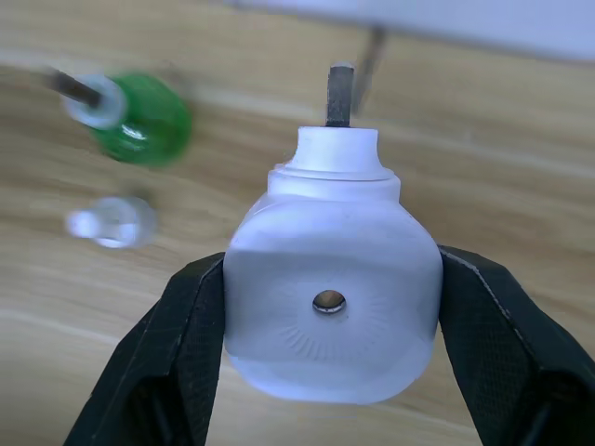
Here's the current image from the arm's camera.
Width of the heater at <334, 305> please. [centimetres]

Approximately 4.7 centimetres.

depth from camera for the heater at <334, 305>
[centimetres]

Approximately 9.1 centimetres.

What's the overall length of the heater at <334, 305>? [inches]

Approximately 3.6 inches.

